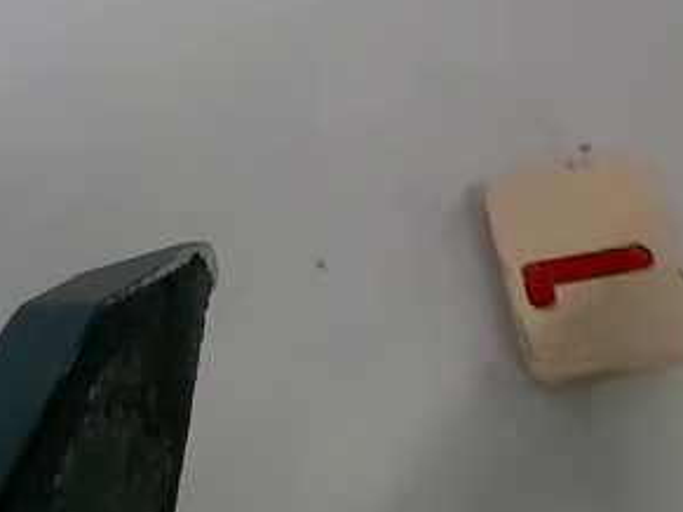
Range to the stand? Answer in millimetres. not in view
Find the tiles and give the pixel. [587, 271]
